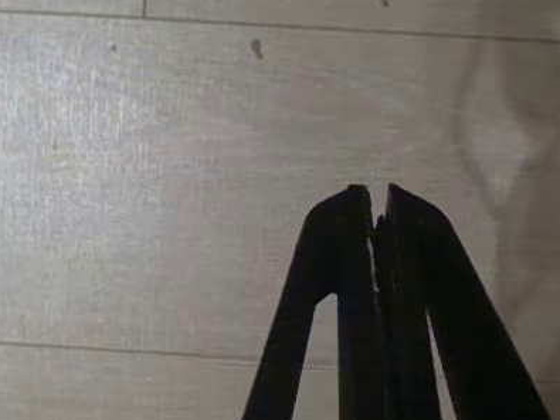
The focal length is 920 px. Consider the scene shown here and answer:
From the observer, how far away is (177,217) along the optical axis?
54.5 cm

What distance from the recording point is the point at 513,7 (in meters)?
0.527

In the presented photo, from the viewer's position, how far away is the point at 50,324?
55.3 cm

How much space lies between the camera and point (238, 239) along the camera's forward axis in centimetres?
54.5

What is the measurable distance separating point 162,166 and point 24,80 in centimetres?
9.3

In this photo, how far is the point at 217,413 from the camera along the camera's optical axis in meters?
0.555

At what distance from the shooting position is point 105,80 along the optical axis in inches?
21.21

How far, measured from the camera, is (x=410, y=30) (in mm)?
530

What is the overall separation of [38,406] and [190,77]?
21.9 cm

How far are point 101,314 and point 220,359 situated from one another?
76 millimetres

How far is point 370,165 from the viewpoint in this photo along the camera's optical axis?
0.538 metres

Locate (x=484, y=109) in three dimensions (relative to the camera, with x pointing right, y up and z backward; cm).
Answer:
(11.8, 5.7, -53.3)

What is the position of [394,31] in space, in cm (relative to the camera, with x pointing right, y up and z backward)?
(6.6, 10.1, -53.1)

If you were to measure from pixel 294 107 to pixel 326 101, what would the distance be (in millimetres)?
19

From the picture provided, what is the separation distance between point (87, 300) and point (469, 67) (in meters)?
0.262

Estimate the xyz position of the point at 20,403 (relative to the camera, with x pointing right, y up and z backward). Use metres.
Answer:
(-0.157, -0.118, -0.559)

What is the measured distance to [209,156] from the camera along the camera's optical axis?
1.775 feet
